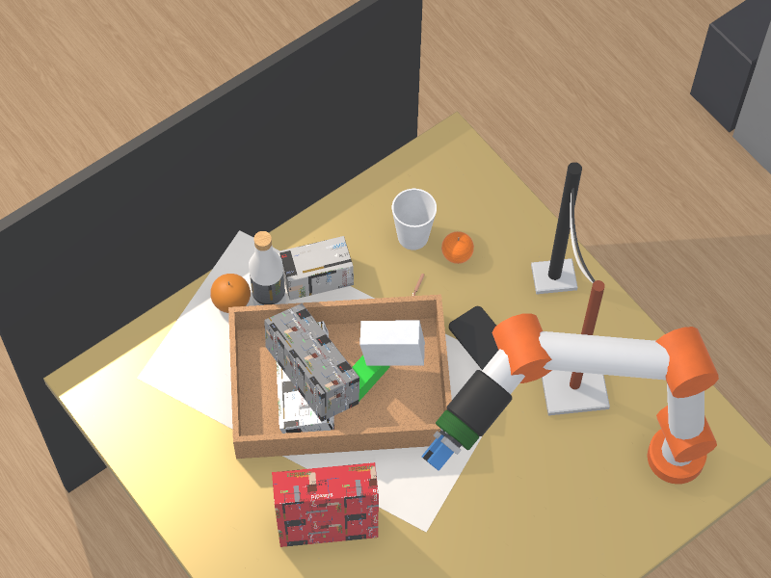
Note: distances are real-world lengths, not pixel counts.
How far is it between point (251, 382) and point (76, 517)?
92.9 cm

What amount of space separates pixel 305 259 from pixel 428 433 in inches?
15.73

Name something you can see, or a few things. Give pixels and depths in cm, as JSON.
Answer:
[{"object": "cup", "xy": [413, 217], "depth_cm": 328.1}]

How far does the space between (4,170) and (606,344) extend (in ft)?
6.826

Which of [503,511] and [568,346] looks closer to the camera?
[568,346]

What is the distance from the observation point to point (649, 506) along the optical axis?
9.978ft

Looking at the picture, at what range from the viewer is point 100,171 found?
302.0cm

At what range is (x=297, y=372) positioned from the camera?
304.0 centimetres

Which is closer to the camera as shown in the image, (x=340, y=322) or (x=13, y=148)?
(x=340, y=322)

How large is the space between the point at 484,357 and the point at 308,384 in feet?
1.134

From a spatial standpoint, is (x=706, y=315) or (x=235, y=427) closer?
(x=235, y=427)

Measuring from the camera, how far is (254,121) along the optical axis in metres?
3.228

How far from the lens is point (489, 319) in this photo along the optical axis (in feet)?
10.495

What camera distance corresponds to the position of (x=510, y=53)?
4479 millimetres

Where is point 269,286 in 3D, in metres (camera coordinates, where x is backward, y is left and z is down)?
(-3.111, 0.205, -0.004)

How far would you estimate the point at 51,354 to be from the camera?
3.388m

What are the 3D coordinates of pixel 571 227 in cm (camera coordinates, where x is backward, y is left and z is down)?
(-299.7, -31.7, -10.4)

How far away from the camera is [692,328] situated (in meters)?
2.696
